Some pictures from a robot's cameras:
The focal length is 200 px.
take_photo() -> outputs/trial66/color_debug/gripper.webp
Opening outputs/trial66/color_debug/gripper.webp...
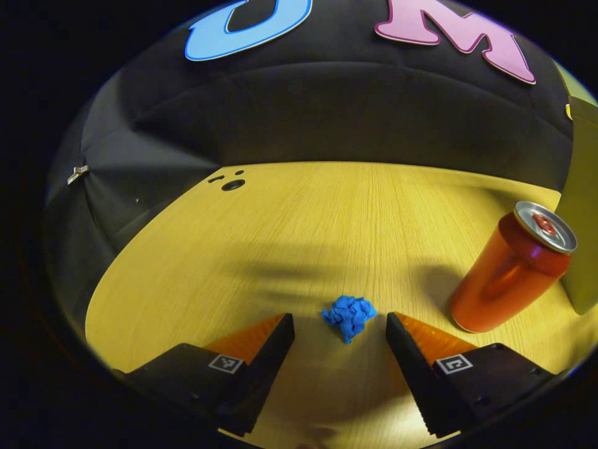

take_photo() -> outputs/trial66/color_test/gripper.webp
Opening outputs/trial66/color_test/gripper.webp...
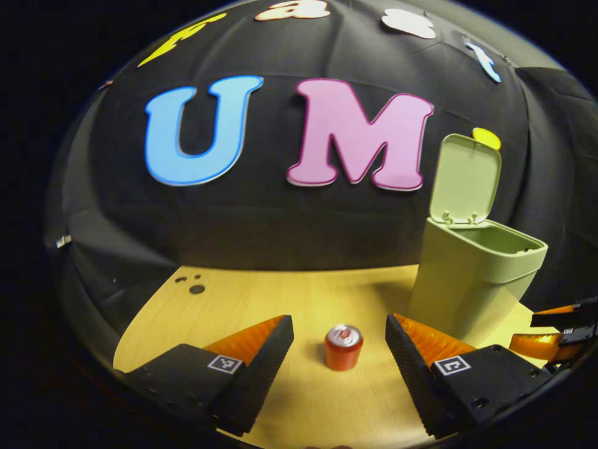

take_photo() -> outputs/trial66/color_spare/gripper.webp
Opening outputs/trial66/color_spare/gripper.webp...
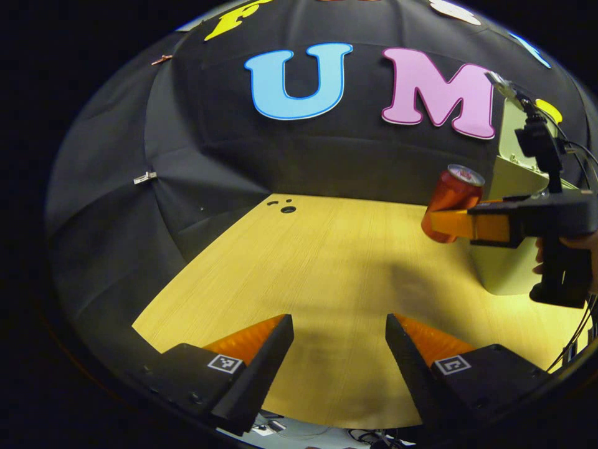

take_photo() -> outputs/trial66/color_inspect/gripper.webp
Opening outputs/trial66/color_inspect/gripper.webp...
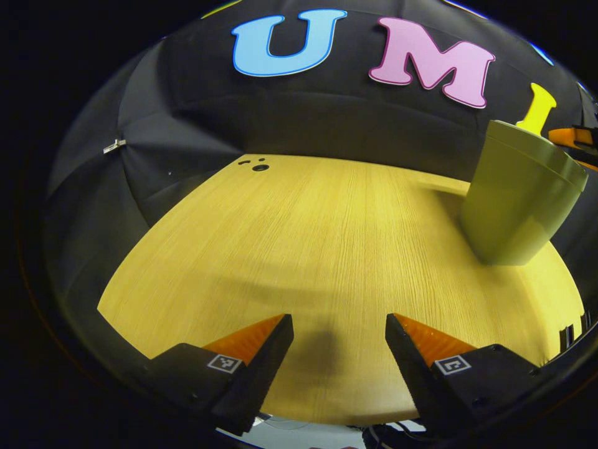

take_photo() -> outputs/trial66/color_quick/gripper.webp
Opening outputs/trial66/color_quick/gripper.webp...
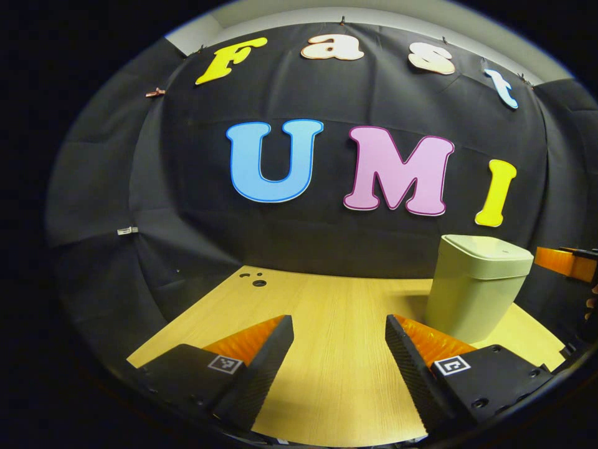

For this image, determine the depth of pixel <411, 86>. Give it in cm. 44.8
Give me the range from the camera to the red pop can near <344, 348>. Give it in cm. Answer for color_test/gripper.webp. 23.1
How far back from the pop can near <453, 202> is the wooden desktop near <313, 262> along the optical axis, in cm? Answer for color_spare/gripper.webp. 25.0
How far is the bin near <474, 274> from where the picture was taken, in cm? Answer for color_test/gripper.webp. 17.1
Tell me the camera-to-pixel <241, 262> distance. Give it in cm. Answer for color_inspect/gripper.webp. 30.0
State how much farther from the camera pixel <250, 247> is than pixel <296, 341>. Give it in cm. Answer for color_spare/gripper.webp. 24.7
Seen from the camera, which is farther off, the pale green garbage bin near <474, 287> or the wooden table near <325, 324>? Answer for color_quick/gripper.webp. wooden table
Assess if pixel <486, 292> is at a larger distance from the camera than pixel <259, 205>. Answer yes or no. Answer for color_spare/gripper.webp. no
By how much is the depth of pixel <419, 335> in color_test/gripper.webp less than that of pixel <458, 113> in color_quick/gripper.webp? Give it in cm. 33.6
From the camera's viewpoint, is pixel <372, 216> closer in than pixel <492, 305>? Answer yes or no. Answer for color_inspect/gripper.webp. no
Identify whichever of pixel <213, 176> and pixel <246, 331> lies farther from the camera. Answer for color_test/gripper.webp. pixel <213, 176>
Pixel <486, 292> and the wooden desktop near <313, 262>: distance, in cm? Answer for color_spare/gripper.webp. 39.3
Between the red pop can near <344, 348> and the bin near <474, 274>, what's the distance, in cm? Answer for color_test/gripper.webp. 21.7
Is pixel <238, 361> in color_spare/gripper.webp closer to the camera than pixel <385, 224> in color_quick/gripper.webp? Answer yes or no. yes
